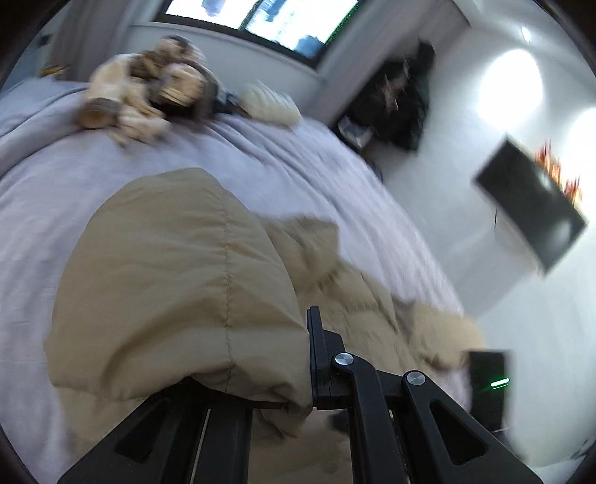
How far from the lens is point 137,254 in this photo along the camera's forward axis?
64 millimetres

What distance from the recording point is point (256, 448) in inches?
6.20

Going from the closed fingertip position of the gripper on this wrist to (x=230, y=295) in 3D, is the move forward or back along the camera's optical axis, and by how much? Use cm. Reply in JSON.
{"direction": "back", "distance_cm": 6.0}

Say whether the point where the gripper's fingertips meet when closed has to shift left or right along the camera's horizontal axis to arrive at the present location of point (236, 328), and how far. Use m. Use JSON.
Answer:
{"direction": "left", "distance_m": 0.020}

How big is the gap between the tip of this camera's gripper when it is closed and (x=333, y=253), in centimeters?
22.7

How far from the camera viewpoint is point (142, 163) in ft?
1.177

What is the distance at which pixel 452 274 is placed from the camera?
3.978 ft

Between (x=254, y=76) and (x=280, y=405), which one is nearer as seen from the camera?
(x=280, y=405)

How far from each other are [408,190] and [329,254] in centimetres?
148.0

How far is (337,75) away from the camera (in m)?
1.236

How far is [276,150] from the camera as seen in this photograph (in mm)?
651

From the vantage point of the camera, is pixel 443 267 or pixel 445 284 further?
pixel 443 267

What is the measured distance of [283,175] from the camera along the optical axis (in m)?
0.570

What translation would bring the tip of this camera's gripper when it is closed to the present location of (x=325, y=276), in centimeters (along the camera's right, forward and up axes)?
(3.8, 20.8, 0.2)

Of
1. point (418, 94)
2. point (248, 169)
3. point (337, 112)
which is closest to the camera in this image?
point (248, 169)

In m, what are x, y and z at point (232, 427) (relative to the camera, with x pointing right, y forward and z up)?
(-0.018, 0.046, -0.046)

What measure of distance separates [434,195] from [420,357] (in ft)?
4.464

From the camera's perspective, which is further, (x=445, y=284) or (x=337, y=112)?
(x=337, y=112)

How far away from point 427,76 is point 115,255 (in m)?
1.945

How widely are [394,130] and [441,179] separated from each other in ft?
1.544

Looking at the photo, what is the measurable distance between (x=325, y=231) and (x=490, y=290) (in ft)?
4.070

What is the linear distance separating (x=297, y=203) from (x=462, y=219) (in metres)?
1.208

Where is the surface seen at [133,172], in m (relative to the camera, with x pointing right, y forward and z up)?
(-0.316, 0.333, 0.155)

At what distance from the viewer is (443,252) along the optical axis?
50.50 inches

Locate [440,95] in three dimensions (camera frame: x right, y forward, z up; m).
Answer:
(1.026, 1.151, 1.162)

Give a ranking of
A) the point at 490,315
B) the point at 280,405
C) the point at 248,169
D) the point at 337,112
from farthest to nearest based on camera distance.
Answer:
the point at 337,112
the point at 490,315
the point at 248,169
the point at 280,405

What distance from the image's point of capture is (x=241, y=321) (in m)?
0.069
